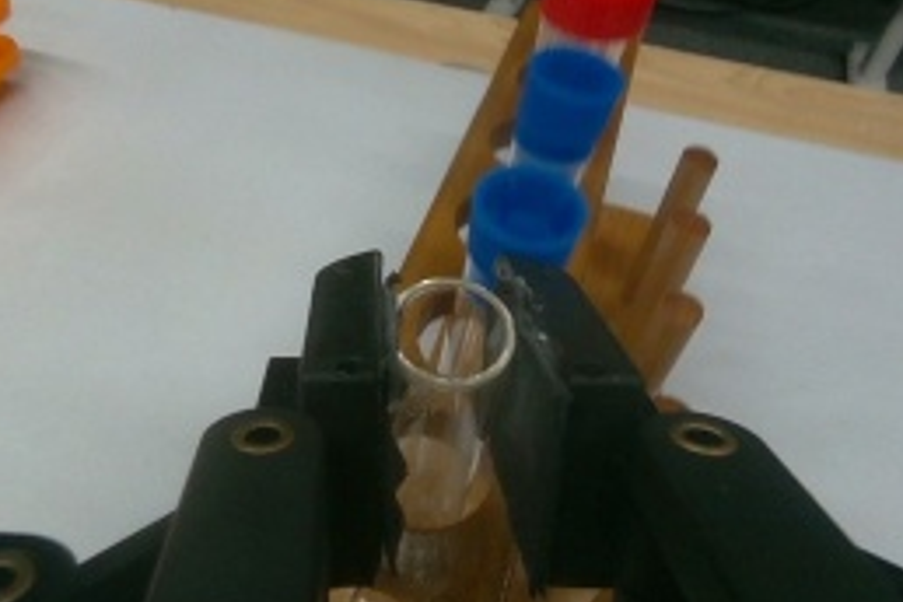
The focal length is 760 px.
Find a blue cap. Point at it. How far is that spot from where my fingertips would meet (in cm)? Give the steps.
Where the fingertips would meet: at (422, 323), depth ≈ 11.2 cm
Blue cap: at (572, 78), depth ≈ 12.5 cm
Forward = object depth - fingertip depth = 12.5 - 11.2 = 1.3 cm
Right of the fingertips ≈ 2.6 cm
Down from the fingertips ≈ -3.9 cm
Total distance = sqrt(forward^2 + right^2 + down^2) = sqrt(1.3^2 + 2.6^2 + (-3.9)^2) = 4.9 cm
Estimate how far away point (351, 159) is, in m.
0.311
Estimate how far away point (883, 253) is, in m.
0.279
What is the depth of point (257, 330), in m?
0.248
